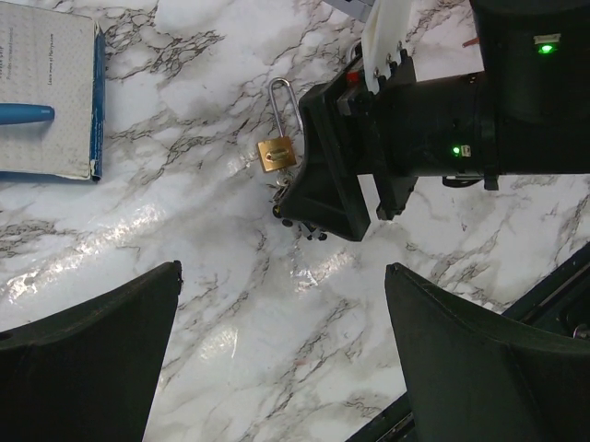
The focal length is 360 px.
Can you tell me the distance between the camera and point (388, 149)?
205 millimetres

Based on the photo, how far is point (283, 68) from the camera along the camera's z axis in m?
0.33

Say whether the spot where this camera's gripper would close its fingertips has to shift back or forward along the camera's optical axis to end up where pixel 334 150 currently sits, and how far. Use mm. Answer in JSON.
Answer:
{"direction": "forward", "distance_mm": 49}

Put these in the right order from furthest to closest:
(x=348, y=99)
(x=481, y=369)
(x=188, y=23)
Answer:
(x=188, y=23), (x=348, y=99), (x=481, y=369)

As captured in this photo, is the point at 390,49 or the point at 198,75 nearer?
the point at 390,49

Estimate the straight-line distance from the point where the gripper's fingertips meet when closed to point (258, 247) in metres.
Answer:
0.17

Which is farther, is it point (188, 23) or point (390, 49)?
point (188, 23)

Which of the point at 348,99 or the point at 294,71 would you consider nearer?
the point at 348,99

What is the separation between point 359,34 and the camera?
1.143 ft

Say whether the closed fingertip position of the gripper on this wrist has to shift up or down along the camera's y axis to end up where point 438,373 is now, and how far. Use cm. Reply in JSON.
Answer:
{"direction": "down", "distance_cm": 2.0}

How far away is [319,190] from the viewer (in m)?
0.24

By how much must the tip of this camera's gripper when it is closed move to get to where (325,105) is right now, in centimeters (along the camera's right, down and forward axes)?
(2.1, -8.0, 3.5)

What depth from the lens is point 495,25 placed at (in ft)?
0.38

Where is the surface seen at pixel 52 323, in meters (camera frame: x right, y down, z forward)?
(-0.058, 0.023, 0.085)

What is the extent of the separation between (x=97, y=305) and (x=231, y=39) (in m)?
0.28

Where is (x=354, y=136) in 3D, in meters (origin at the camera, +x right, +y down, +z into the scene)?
(0.033, -0.051, 0.209)

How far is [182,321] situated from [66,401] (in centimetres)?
22.7

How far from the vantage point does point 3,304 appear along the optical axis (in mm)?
259

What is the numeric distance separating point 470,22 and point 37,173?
0.43 m

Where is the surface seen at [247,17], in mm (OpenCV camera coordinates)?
(-44, -183, 316)

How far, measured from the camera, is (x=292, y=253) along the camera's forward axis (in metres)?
0.33

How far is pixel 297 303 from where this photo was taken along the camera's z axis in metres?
0.33

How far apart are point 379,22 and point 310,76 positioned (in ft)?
0.52

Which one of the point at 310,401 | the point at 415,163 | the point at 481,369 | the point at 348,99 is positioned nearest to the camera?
the point at 481,369

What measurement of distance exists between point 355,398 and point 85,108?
332mm

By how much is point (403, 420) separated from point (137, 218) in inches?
12.39

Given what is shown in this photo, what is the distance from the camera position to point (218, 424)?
0.994 ft
